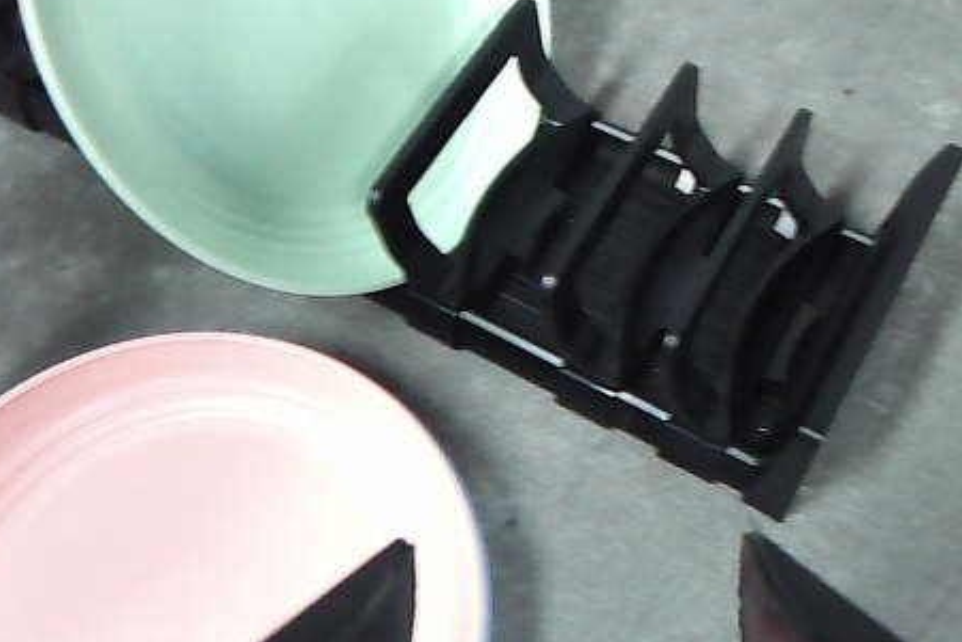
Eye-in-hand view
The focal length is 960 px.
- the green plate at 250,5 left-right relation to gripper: left
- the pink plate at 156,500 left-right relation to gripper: left
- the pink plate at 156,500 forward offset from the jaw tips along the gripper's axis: 198 mm
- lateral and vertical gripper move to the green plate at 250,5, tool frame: left: 112 mm, then up: 59 mm
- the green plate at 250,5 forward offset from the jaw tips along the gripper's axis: 248 mm
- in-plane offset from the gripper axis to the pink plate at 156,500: left: 150 mm, then down: 107 mm
